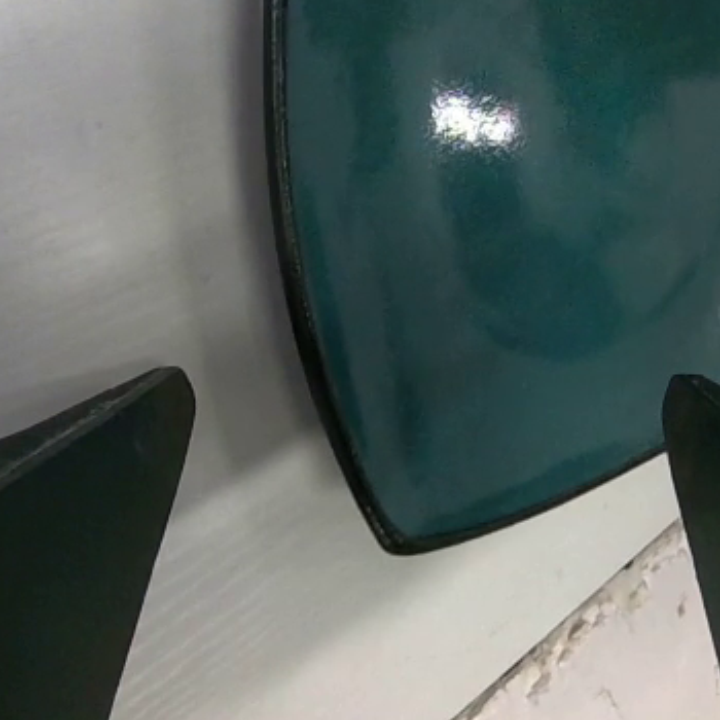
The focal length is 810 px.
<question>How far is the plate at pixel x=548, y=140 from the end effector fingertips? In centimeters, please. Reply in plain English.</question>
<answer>The gap from the gripper tips to the plate at pixel x=548, y=140 is around 6.8cm.</answer>
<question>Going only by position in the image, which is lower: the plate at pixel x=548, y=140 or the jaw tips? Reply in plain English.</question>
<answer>The jaw tips are lower in the image.</answer>
